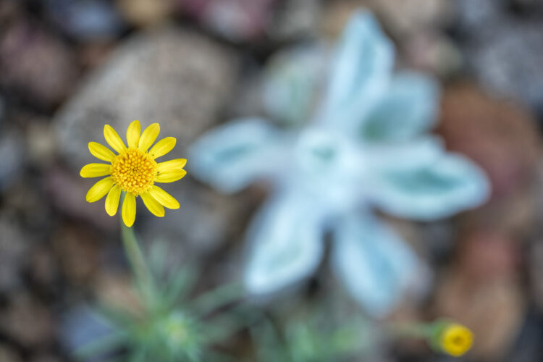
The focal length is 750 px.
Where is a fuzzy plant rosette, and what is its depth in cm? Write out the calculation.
Position in the image: (341, 167)
Edges: (308, 276), (369, 13)
Apparent size = √((369 - 308)² + (276 - 13)²) = 270 px
True size ≈ 6.8 cm
Distance from the camera = focal length × true size / apparent size = 750 × 6.8 / 270 = 18.9 cm
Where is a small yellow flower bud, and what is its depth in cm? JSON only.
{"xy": [451, 337], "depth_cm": 14.1}
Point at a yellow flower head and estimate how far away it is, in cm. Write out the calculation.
Position in the image: (133, 171)
Edges: (82, 177), (185, 159)
Apparent size = √((185 - 82)² + (177 - 159)²) = 105 px
True size ≈ 1.7 cm
Distance from the camera = focal length × true size / apparent size = 750 × 1.7 / 105 = 12.1 cm
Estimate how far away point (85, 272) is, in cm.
18.4
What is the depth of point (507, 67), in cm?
20.8
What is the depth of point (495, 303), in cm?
19.5
